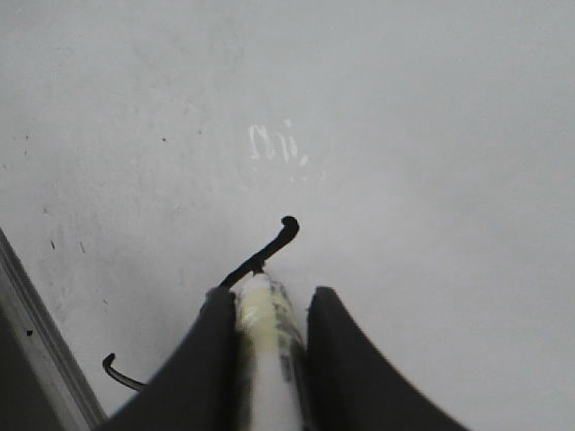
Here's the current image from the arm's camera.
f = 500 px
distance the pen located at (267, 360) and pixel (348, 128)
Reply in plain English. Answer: Roughly 10.1 cm.
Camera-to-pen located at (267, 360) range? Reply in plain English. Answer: Close to 8.8 cm.
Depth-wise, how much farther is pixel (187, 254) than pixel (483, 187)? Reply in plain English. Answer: My estimate is 4.9 cm.
